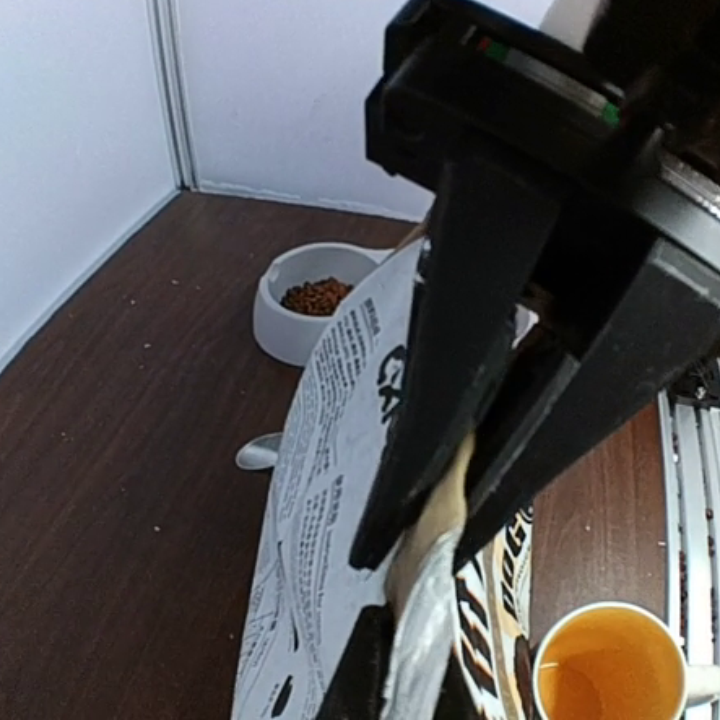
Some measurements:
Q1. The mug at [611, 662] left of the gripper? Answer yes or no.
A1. No.

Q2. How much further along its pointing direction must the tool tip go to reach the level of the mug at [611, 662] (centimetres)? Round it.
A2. Around 12 cm to go.

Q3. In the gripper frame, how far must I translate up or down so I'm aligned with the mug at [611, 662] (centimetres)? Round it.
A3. Jog 22 cm down.

